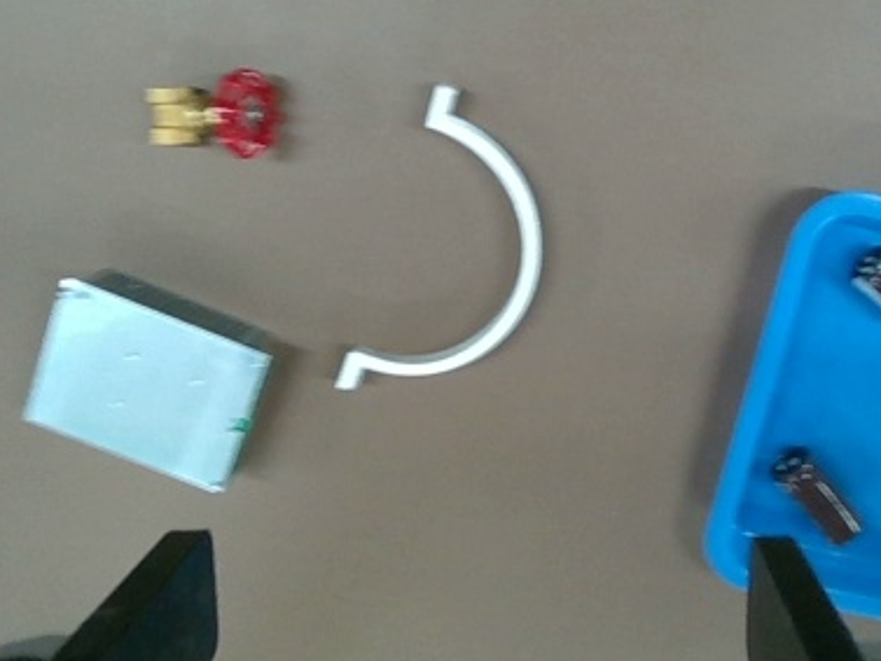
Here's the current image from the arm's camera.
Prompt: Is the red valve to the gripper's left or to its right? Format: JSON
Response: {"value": "left"}

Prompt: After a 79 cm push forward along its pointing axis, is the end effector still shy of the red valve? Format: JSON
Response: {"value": false}

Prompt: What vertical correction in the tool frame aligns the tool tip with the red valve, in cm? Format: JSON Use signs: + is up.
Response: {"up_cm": 11.1}

